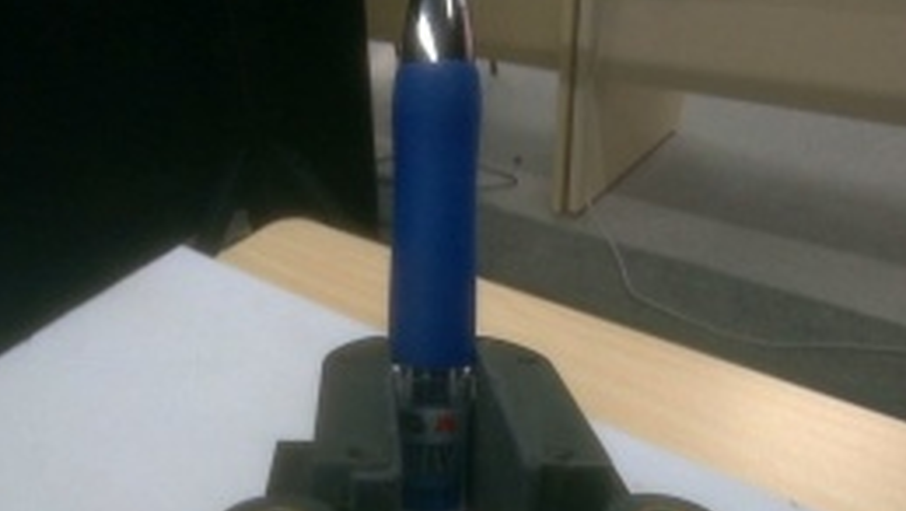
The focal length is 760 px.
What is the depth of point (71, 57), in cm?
93.3
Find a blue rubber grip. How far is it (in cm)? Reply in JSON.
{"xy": [439, 92], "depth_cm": 8.3}
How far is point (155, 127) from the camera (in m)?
1.082
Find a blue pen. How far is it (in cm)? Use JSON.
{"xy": [428, 397], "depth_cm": 8.6}
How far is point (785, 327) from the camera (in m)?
1.452
